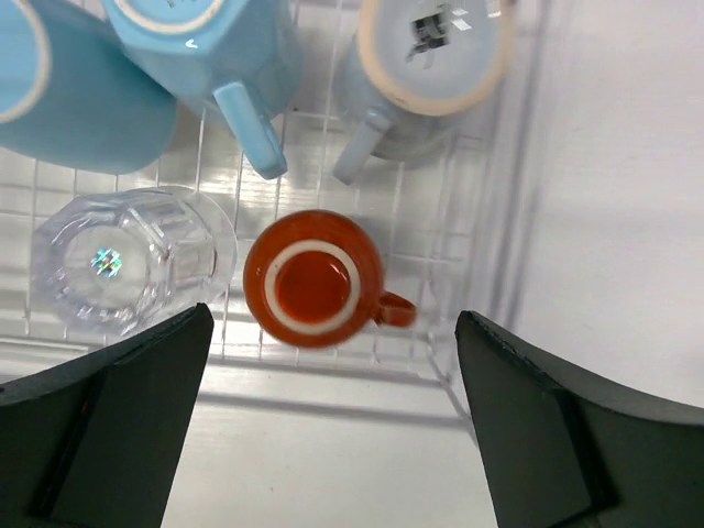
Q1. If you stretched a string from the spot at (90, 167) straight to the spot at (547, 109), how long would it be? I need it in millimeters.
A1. 312 millimeters

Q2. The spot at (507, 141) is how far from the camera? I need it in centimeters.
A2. 32.4 centimeters

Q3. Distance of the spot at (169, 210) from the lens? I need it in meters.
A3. 0.222 meters

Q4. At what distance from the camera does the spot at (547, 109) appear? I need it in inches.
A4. 12.7 inches

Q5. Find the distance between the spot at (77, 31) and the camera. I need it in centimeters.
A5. 17.9 centimeters

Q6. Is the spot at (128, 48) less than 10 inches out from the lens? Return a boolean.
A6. true

